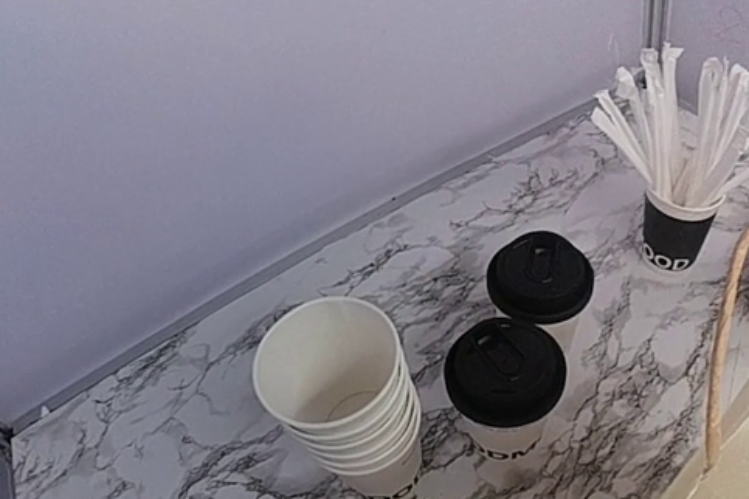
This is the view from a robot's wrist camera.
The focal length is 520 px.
Prompt: Looking at the picture, what's the actual width of the lid at pixel (504, 366)? Answer in a sentence.
Response: The lid at pixel (504, 366) has a width of 8.7cm.

Prompt: Depth of the cup at pixel (676, 230) from the viewer? Answer in a sentence.
Response: The cup at pixel (676, 230) sits 45.7cm from the camera.

